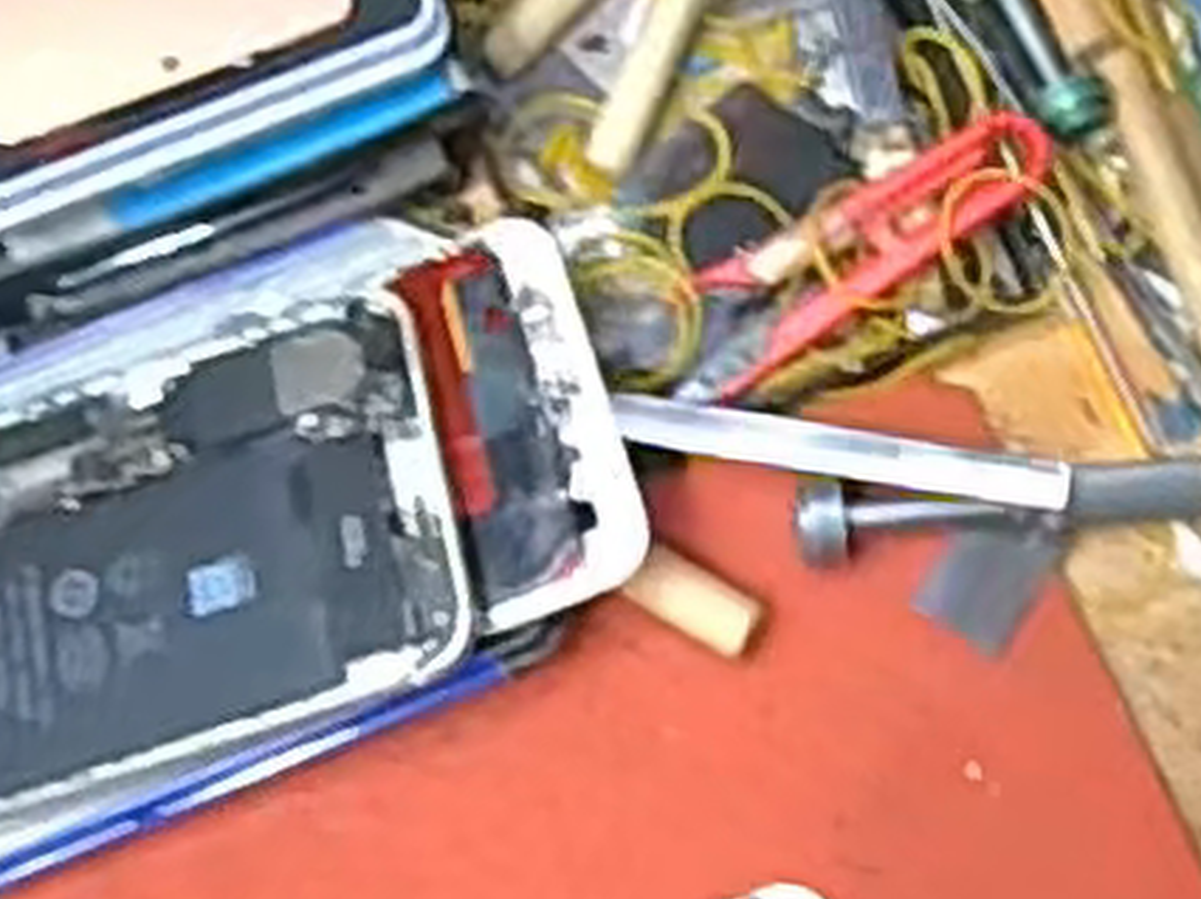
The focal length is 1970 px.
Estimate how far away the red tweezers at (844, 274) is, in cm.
39.7
